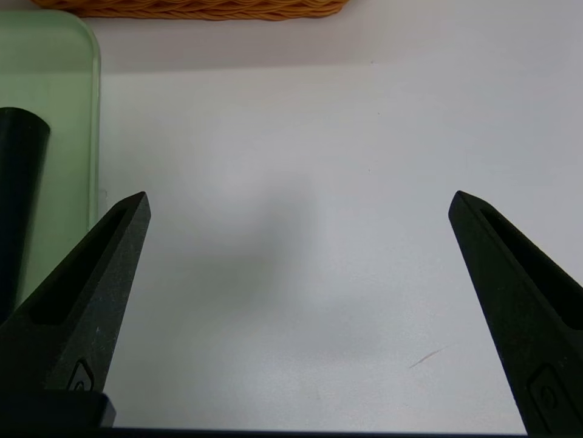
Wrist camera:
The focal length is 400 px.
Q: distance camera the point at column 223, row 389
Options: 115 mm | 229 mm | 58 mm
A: 229 mm
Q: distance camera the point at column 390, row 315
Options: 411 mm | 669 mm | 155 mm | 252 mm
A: 252 mm
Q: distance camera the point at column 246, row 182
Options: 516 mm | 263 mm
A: 263 mm
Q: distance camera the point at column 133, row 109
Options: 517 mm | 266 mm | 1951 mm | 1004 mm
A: 266 mm
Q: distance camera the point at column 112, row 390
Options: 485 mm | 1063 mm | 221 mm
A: 221 mm
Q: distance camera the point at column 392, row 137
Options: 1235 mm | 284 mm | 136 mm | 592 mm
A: 284 mm
